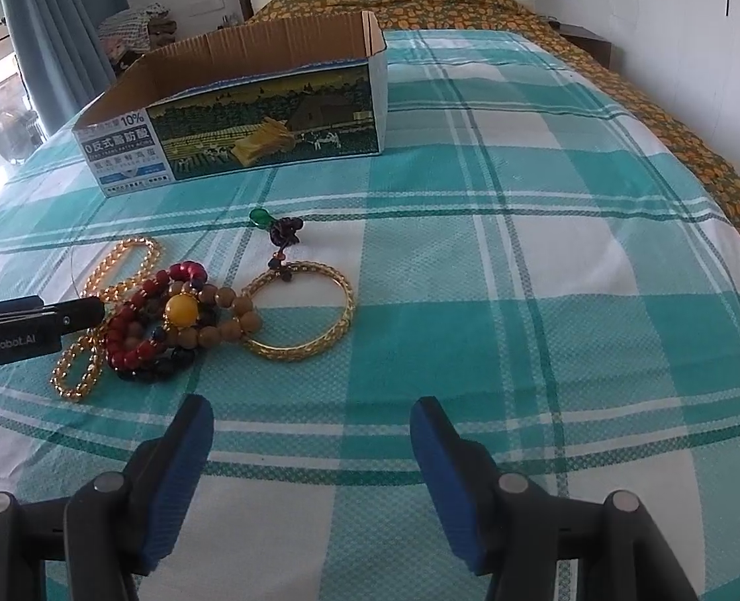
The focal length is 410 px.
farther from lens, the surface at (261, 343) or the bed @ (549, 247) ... The bed @ (549, 247)
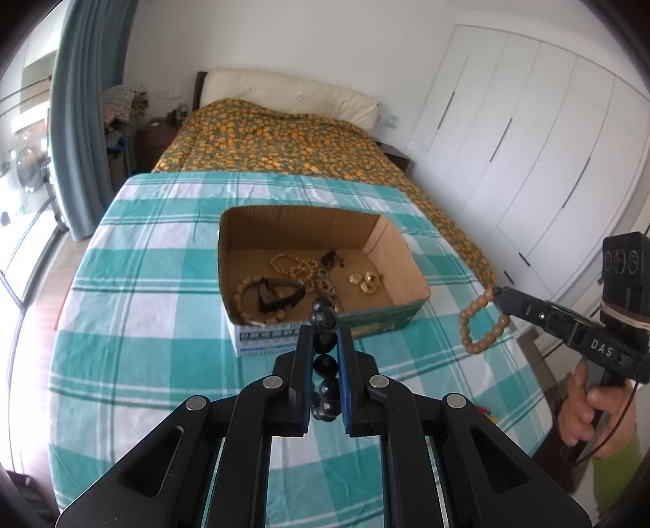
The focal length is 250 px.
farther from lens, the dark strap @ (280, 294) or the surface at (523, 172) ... The surface at (523, 172)
